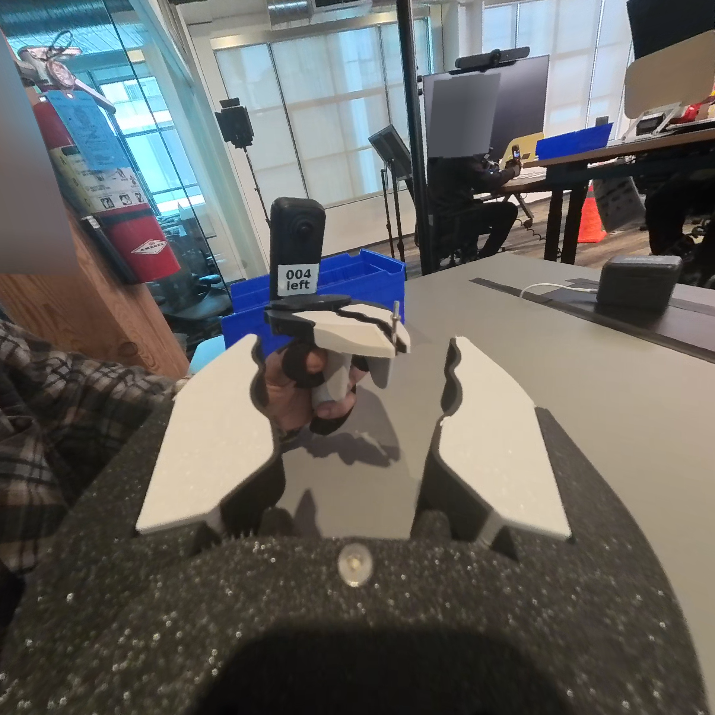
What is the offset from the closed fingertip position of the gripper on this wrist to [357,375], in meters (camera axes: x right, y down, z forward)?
(0.000, 0.025, 0.115)

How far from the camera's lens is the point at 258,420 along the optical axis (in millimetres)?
81

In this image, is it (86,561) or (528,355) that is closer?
(86,561)

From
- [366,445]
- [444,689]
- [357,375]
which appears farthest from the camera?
[366,445]

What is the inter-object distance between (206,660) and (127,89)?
5370 mm

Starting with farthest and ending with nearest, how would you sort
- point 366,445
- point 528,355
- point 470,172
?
point 470,172, point 528,355, point 366,445

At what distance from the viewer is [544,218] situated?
445.4cm

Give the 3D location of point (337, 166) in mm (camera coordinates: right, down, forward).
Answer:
(-311, -2977, 4679)

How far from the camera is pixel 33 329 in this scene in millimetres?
564

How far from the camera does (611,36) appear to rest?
4.822 metres

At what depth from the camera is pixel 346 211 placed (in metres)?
4.884

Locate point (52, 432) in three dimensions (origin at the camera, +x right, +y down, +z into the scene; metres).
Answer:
(-0.296, 0.073, 0.292)

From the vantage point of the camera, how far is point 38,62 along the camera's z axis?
472mm

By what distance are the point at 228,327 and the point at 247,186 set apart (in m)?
4.808

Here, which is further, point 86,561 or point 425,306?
point 425,306

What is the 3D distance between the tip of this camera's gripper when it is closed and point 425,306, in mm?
447

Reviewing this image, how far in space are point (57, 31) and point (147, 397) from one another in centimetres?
459.7

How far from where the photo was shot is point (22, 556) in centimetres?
20.4

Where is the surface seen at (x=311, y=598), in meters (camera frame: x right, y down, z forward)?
(-0.007, 0.036, 0.045)

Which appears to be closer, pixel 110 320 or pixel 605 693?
pixel 605 693

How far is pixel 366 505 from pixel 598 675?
216mm

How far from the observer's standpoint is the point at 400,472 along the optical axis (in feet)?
0.854

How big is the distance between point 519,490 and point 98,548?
0.272 ft

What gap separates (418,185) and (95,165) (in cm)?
102.7

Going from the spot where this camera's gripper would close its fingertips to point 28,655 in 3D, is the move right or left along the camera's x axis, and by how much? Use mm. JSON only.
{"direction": "left", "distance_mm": 47}

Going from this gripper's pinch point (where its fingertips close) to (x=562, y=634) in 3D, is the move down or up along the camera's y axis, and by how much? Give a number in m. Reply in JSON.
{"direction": "down", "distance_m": 0.048}

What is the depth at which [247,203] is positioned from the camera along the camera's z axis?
14.331 ft
